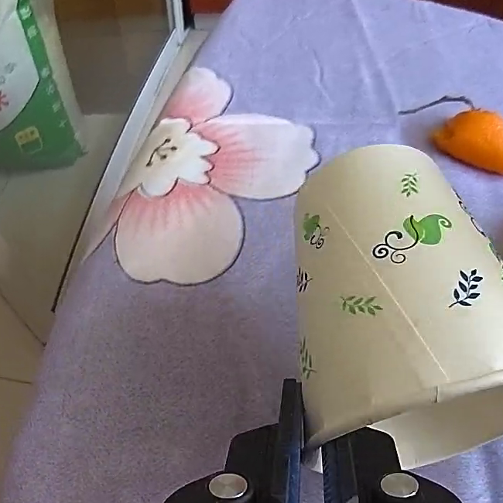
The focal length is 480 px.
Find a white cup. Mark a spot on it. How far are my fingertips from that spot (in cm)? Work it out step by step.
Where the fingertips would meet: pixel (306, 398), depth ≈ 13.1 cm
White cup: pixel (422, 340), depth ≈ 9.4 cm
Ahead = object depth - fingertip depth = 9.4 - 13.1 = -3.7 cm
Right of the fingertips ≈ 2.3 cm
Down from the fingertips ≈ -2.2 cm
Total distance = √(ahead² + right² + down²) = √((-3.7)² + 2.3² + (-2.2)²) = 4.9 cm
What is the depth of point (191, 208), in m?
0.22
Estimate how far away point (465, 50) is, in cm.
33.0
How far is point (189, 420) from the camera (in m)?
0.17
